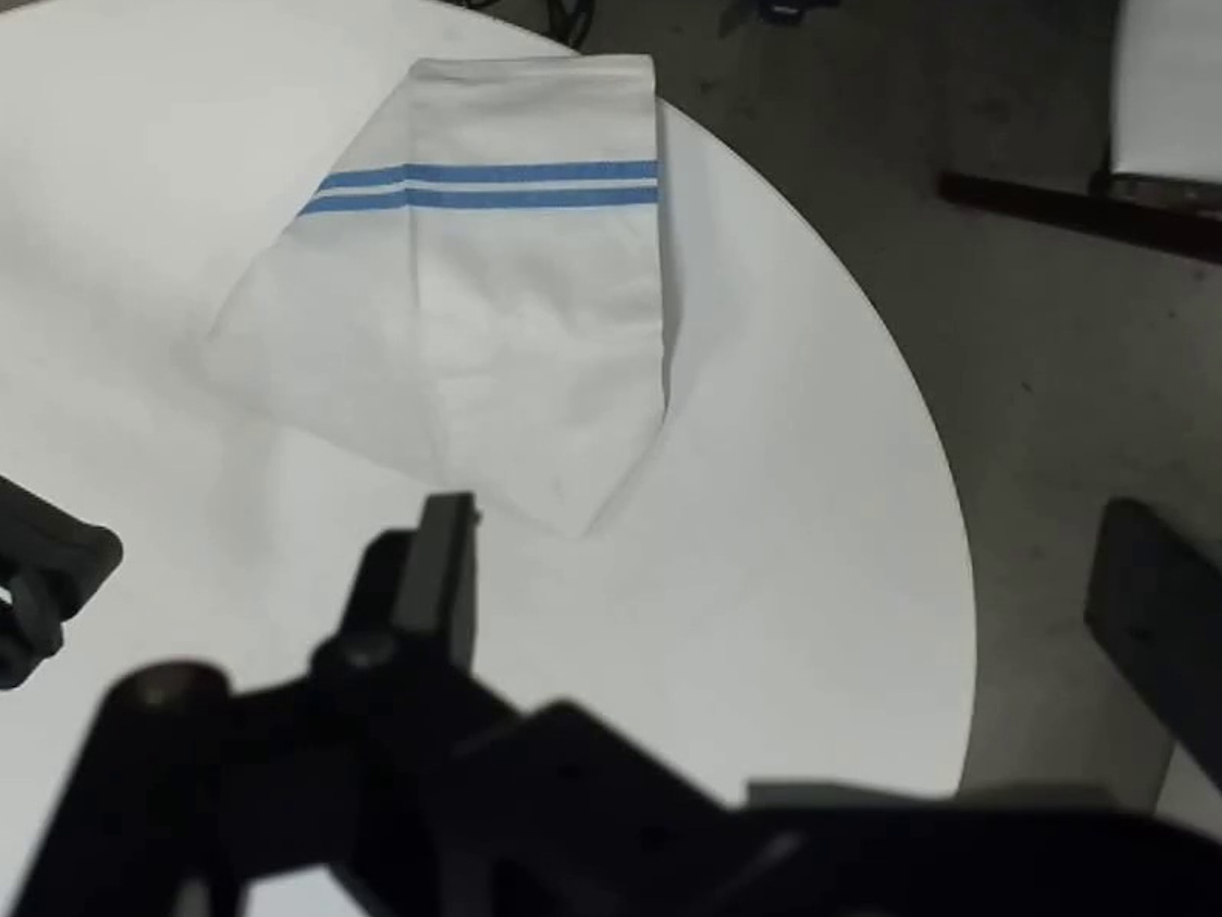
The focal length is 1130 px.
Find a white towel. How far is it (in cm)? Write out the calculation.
Position in the image: (535, 298)
Edge pixels: (397, 471), (574, 56)
Size in pixels = √((574 - 397)² + (471 - 56)²) = 451 px
True size ≈ 25.9 cm
Depth = focal length × true size / size in pixels = 1130 × 25.9 / 451 = 64.9 cm
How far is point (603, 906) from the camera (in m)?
0.082
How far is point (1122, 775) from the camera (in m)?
1.563
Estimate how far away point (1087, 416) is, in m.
1.426
